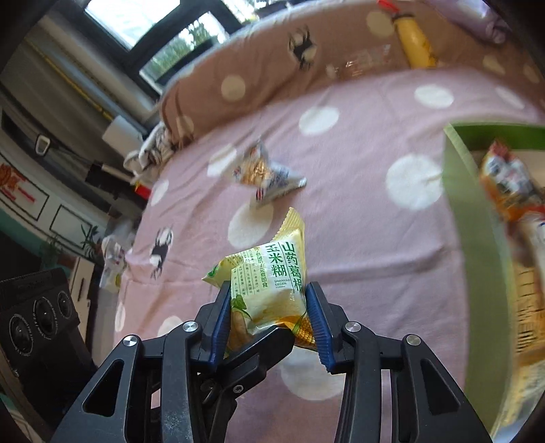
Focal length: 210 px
(1) The spot at pixel (439, 148) or the spot at pixel (158, 292): which one is nearer the camera? Answer in JSON.
Solution: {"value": "spot at pixel (439, 148)"}
(2) Need depth of the spot at pixel (176, 309) from the camera. In metres, please. Answer in JSON.
Solution: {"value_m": 0.261}
(3) Need the farther of the spot at pixel (255, 253) and the spot at pixel (100, 149) from the camera. Answer in JSON.
Solution: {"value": "spot at pixel (100, 149)"}
(4) Tell me if the spot at pixel (111, 311) is nearer to the camera than 0.7 m. Answer in JSON.
Solution: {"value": false}
